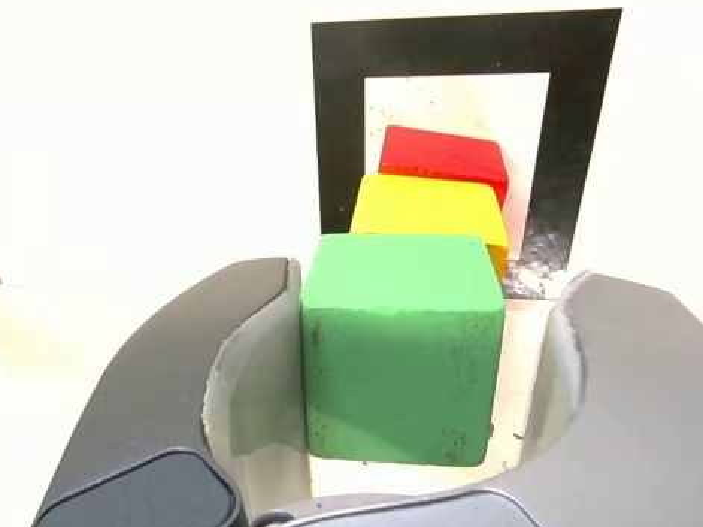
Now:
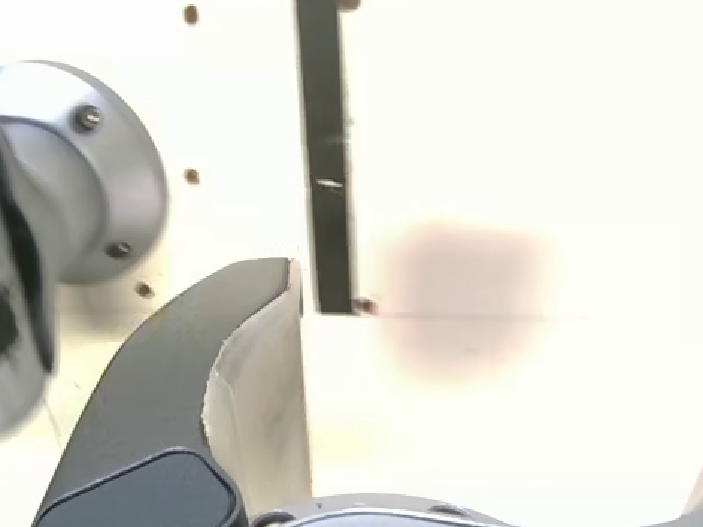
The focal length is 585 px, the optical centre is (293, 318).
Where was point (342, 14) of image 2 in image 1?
out of view
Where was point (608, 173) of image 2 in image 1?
[157, 140]
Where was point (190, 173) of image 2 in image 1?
out of view
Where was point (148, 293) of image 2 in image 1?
out of view
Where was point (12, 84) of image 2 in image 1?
out of view
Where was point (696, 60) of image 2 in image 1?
[193, 19]
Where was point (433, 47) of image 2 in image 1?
out of view
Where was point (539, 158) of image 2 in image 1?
[87, 124]
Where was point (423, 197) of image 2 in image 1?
out of view
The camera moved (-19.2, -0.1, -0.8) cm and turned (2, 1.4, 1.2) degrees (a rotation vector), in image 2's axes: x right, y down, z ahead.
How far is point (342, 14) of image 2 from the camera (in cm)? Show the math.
In image 1: out of view, so can't triangulate
Depth by eye ≈ 22.3 cm
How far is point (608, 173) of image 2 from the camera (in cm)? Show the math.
In image 1: (157, 140)
Lens distortion: small
Without the rotation = (157, 140) rotated by (-2, -1.4, -1.2) degrees = (140, 164)
Shift in x = 140 - 608 = -468 px
Pixels from centre = 140 - 293 = -153 px
Depth = (focal length × move right - pixels from centre × move ahead) / shift = (585 × (-19.2) - (-153) × (-0.8)) / (-468) = (-11232 - 122.4) / (-468) = -11354.4 / (-468) = 24.3 cm
